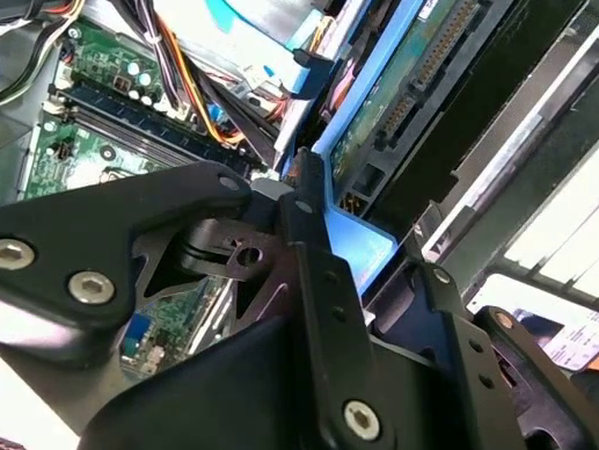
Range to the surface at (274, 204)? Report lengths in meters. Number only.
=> 0.126
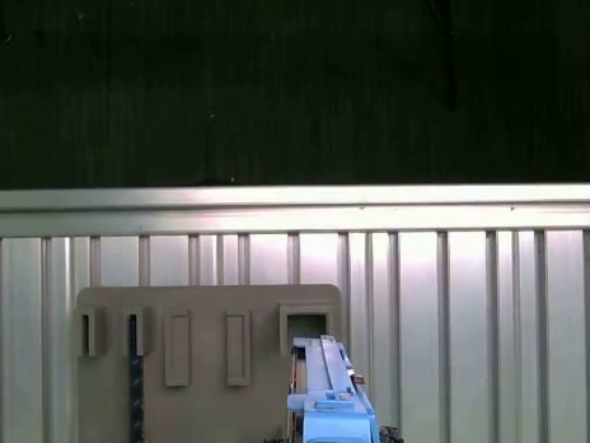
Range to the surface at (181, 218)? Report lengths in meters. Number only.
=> 0.401
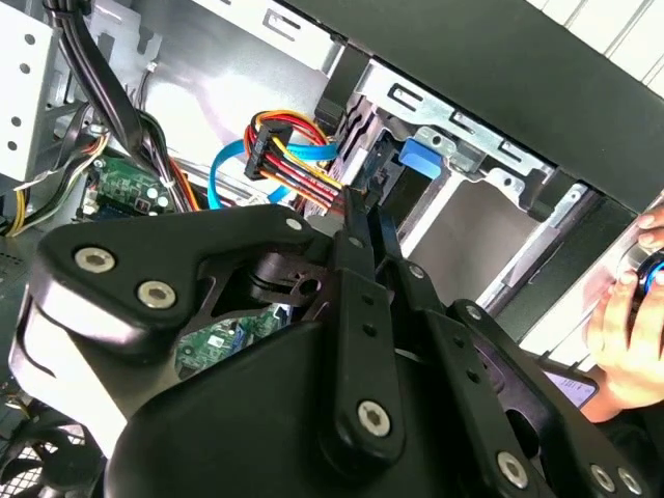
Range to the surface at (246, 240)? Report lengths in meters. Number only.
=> 0.098
